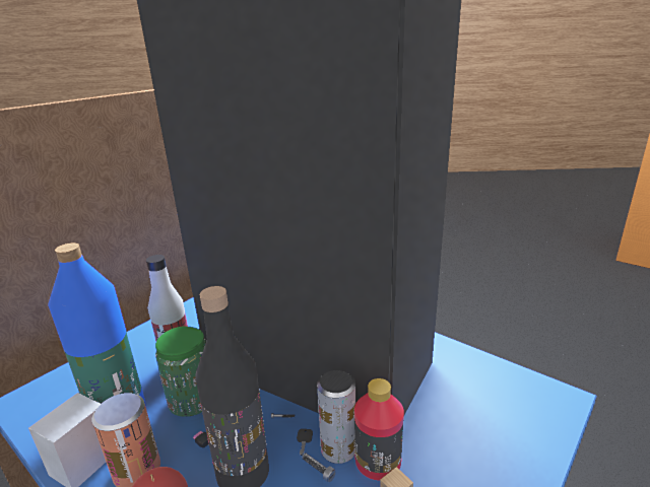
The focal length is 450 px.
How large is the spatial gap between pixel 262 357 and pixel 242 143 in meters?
0.36

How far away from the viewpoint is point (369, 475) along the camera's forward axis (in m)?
0.63

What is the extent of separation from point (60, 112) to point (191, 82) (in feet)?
1.33

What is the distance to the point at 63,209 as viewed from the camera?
89.8 centimetres

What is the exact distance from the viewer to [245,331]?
75.7 centimetres

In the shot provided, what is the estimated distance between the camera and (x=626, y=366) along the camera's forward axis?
67.04 inches

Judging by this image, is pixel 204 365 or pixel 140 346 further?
pixel 140 346

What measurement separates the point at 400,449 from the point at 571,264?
219.6 centimetres

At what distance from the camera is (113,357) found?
0.68 m

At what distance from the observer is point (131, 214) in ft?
3.32

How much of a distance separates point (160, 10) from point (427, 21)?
0.34m

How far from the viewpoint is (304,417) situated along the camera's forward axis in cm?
73.7

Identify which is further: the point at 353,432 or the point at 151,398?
the point at 151,398

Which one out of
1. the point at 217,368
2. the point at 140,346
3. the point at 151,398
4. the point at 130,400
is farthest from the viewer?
the point at 140,346

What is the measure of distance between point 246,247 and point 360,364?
0.24 m

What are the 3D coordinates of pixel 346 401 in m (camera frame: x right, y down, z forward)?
(0.029, 0.212, 0.605)

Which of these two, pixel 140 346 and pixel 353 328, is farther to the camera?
pixel 140 346

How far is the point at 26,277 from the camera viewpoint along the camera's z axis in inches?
34.50

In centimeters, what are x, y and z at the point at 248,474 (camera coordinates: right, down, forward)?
(-10.3, 31.0, 60.4)

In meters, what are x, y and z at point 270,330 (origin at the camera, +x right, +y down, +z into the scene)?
(-0.087, 0.139, 0.723)

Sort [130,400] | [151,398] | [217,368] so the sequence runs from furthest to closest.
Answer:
[151,398], [130,400], [217,368]

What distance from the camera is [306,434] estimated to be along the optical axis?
0.70 metres

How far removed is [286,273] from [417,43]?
34.7cm
